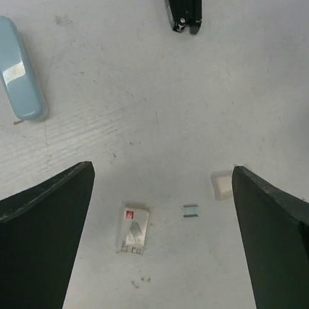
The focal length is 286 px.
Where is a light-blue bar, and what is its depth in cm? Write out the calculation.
Position in the image: (13, 69)
Opposite edges: (0, 74), (30, 63)
Size in the image = √((30 − 0)² + (74 − 63)²) = 32 px
True size ≈ 3.0 cm
Depth = focal length × true size / size in the image = 286 × 3.0 / 32 = 26.8 cm
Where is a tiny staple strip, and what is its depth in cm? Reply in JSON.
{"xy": [191, 210], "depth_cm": 35.5}
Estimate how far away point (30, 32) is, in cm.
32.7
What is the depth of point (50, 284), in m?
0.10
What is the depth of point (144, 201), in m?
0.34
